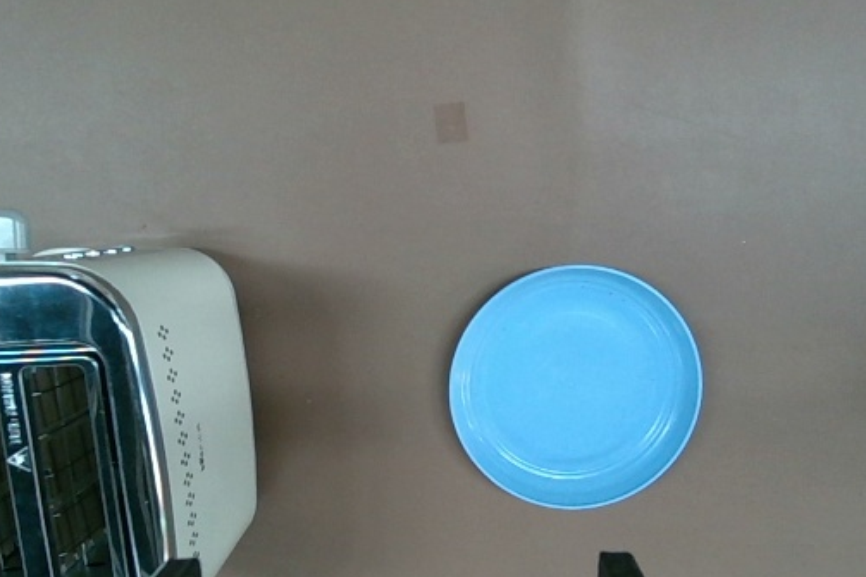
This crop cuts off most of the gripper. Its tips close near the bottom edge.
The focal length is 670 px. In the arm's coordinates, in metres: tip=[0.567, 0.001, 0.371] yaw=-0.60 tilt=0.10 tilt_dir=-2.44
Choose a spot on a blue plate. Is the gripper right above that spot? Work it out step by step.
Blue plate: at (575, 386)
Where the gripper would land: (447, 310)
Gap right in the image ≈ 0.103 m
Gap up in the image ≈ -0.063 m
Image right, in the arm's axes = (cos(yaw), sin(yaw)) = (cos(-0.60), sin(-0.60)) = (0.825, -0.565)
Image up, in the arm's axes = (-sin(yaw), cos(yaw)) = (0.565, 0.825)
Move = gap right × image right + gap up × image up = 0.103 × (0.825, -0.565) + (-0.063) × (0.565, 0.825) = (0.049, -0.110) m
New position = tip + move = (0.567, 0.001) + (0.049, -0.110) = (0.616, -0.109) m
Distance to move = √(0.049² + (-0.110)²) = 0.120 m
Lined up (within 0.02 m)? 0.120 ≥ 0.02, so no
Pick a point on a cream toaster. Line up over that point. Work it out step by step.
Cream toaster: at (66, 433)
Where the gripper would land: (447, 310)
Gap right in the image ≈ -0.216 m
Gap up in the image ≈ -0.041 m
Image right, in the arm's axes = (cos(yaw), sin(yaw)) = (cos(-0.60), sin(-0.60)) = (0.825, -0.565)
Image up, in the arm's axes = (-sin(yaw), cos(yaw)) = (0.565, 0.825)
Move = gap right × image right + gap up × image up = -0.216 × (0.825, -0.565) + (-0.041) × (0.565, 0.825) = (-0.201, 0.088) m
New position = tip + move = (0.567, 0.001) + (-0.201, 0.088) = (0.366, 0.089) m
Distance to move = √((-0.201)² + 0.088²) = 0.219 m
Lined up before moving (within 0.02 m)? 0.219 ≥ 0.02, so no
